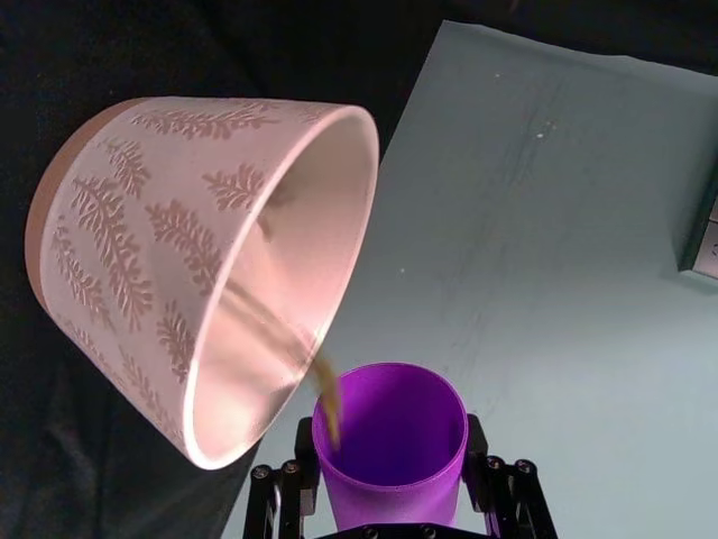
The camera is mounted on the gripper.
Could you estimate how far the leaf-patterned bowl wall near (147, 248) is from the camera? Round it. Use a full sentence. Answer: The distance between the lens and the leaf-patterned bowl wall near (147, 248) is 11 centimeters.
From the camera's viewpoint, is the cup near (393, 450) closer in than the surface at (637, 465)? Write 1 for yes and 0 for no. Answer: 1
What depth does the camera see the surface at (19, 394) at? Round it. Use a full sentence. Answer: The z-distance from the camera to the surface at (19, 394) is 16 centimeters.
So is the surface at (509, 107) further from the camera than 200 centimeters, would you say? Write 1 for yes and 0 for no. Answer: 0
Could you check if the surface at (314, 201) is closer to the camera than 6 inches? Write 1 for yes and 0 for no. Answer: 0
